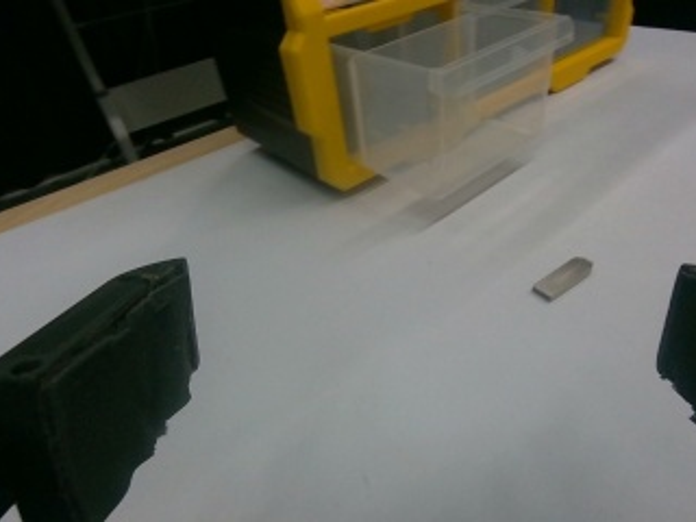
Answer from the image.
**Question:** What is the depth separation between the spot at pixel column 486, row 418 and the spot at pixel column 133, row 92, the farther of the two in millimeters? Roughly is fine. Tell me briefly.
**Answer:** 1252 mm.

**Question:** What depth does the camera see the spot at pixel column 331, row 342 at in millimeters? Roughly is fine. Answer in a sentence.
**Answer:** It's about 242 mm away.

**Question:** Between the spot at pixel column 529, row 201 and the spot at pixel column 190, row 464, which is at greater depth? Answer in a sentence.
**Answer:** The spot at pixel column 529, row 201 is further.

**Question:** From where this photo was taken, how far away is the spot at pixel column 442, row 418 in millimeters? Roughly is fine. Answer in a sentence.
**Answer:** Its depth is about 198 mm.

